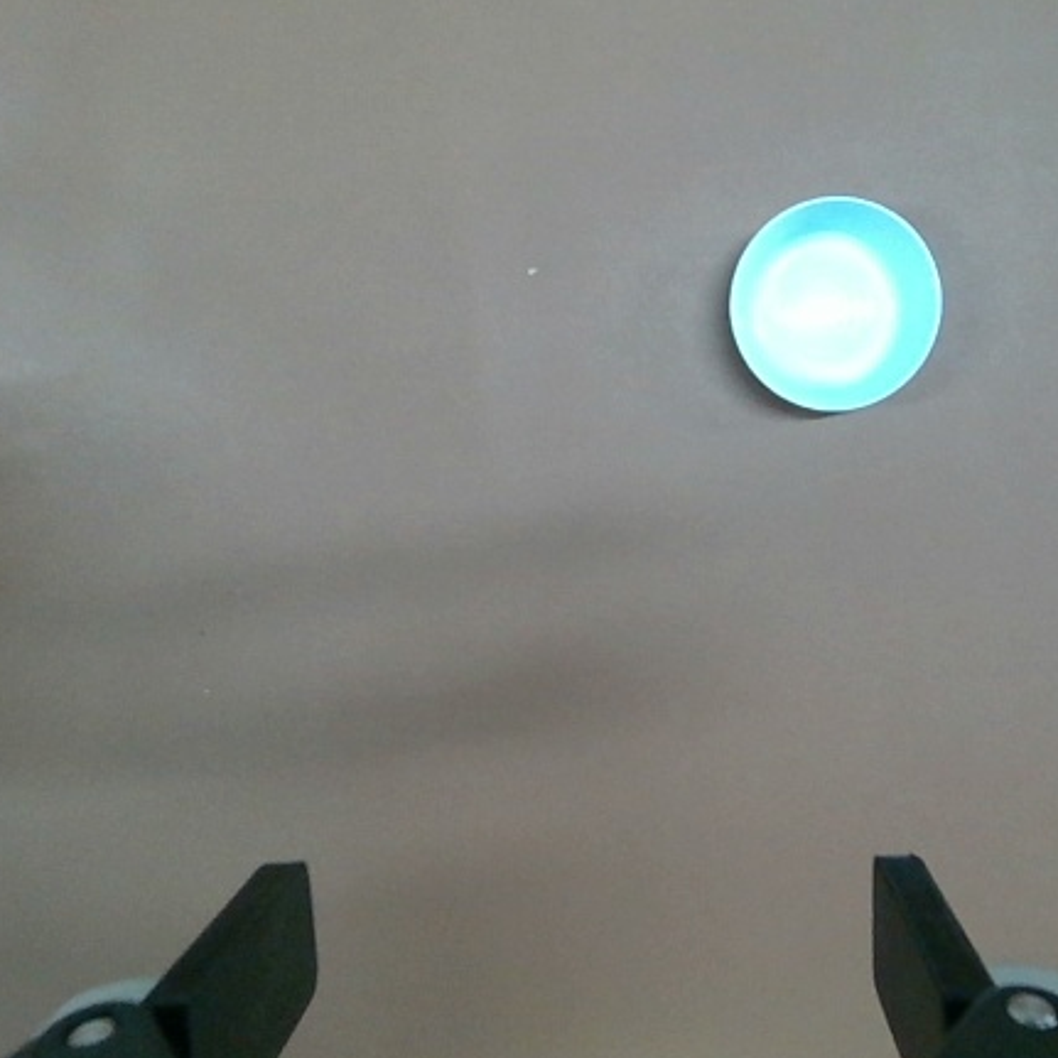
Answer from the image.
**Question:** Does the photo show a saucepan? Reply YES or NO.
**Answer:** NO

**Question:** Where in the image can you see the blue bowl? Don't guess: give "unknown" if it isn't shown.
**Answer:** (835, 305)

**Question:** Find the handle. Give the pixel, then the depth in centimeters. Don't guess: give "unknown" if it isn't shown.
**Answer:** unknown

